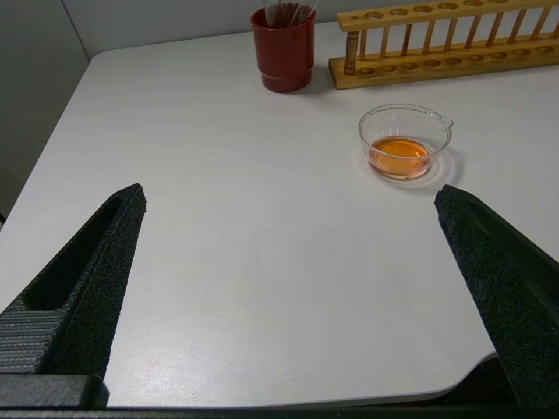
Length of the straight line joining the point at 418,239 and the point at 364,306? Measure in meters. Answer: 0.083 meters.
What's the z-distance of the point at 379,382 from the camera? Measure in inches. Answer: 10.2 inches.
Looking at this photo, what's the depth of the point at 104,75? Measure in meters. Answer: 0.581 meters.
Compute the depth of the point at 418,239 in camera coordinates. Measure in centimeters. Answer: 33.5 centimeters.
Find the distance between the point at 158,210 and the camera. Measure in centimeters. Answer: 38.2 centimeters.
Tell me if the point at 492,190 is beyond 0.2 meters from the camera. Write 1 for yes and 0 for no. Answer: 1
